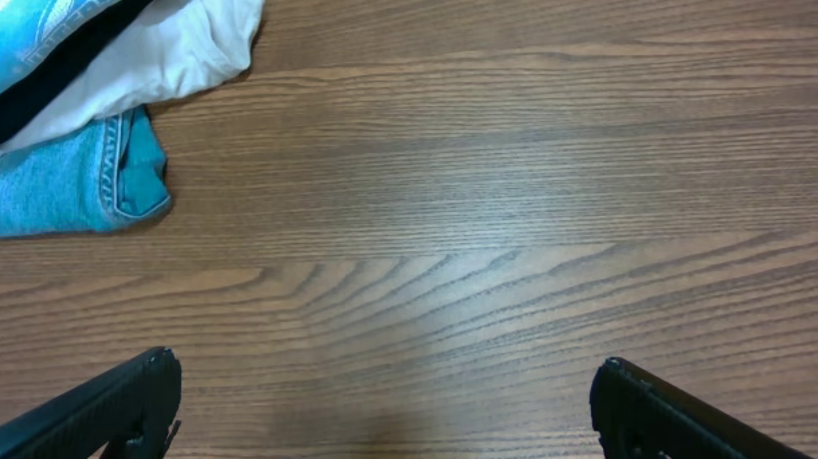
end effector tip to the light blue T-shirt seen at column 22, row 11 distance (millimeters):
285
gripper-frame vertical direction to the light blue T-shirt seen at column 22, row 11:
up
